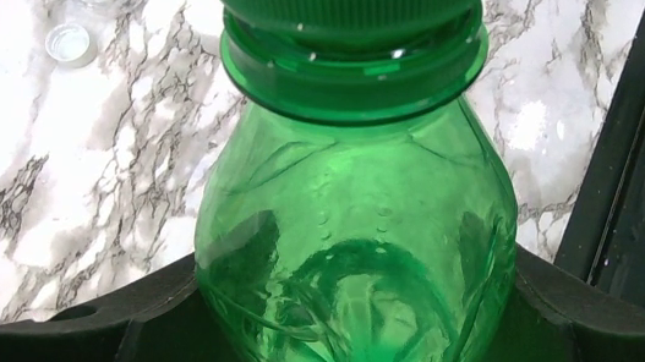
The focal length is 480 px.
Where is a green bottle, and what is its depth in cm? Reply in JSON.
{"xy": [356, 230], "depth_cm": 7.5}
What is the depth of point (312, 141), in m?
0.074
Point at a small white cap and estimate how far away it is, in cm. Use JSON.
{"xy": [69, 40], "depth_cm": 37.0}
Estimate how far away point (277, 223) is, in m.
0.077
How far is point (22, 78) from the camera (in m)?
0.360
